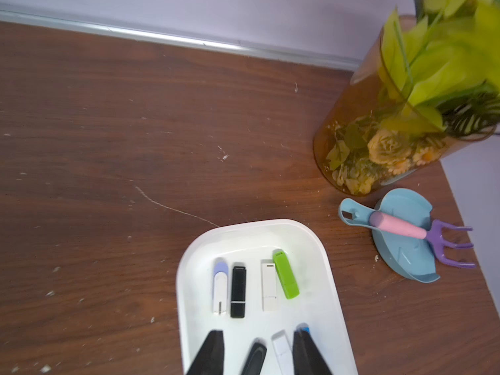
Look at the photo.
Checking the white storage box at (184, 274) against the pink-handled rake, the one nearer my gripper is the white storage box.
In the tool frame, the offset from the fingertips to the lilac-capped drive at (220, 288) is 47 mm left, 118 mm down and 135 mm forward.
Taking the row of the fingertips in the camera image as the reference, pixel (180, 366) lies below it.
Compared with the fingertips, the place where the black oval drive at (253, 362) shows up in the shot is lower.
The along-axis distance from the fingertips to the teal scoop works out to 232 mm.
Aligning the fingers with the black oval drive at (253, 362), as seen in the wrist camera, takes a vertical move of 176 mm down.
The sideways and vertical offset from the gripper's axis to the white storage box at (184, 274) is 70 mm left and 61 mm down.
